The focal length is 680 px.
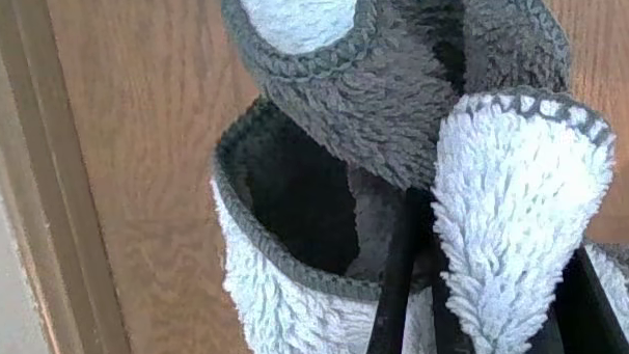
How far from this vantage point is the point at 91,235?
1.739 ft

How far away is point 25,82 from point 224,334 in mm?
238

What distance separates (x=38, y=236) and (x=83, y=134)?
77 millimetres

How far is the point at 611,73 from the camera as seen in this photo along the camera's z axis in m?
0.429

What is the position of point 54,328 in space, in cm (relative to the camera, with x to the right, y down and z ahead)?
(-18.0, 10.8, 50.2)

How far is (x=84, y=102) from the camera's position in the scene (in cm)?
49.9

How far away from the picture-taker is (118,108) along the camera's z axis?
19.57 inches

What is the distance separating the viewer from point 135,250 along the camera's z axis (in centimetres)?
54.3

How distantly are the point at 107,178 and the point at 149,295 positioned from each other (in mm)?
103

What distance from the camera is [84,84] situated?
1.617 ft

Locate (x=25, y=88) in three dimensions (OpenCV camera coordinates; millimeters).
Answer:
(-181, -55, 469)

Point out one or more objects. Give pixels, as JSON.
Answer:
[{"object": "fluffy two-tone cloth", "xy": [379, 83]}]

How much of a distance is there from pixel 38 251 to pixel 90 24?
6.13 inches

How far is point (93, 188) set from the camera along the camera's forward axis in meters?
0.526

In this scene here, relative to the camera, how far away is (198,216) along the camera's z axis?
1.717 ft
